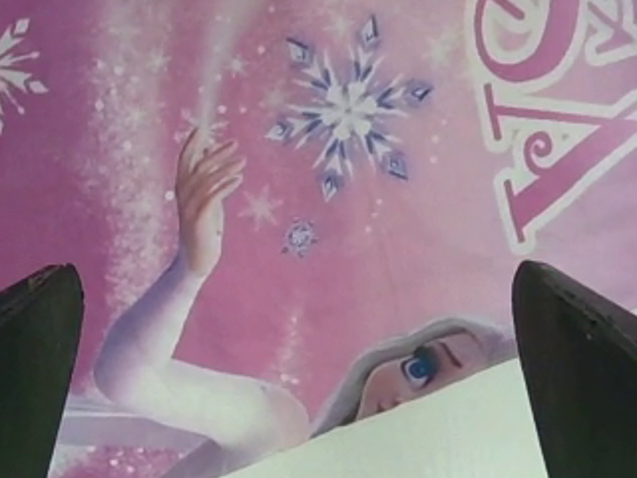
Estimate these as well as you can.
Operator: Is point (76, 80) further away from the camera than point (442, 343)? Write 1 for yes and 0 for no.
Robot: 0
Operator: Is point (90, 467) further away from the camera than point (554, 313)? Write 1 for yes and 0 for no.
Robot: 1
Operator: Is point (82, 94) further away from the camera than point (532, 62)? Write 1 for yes and 0 for no.
Robot: 0
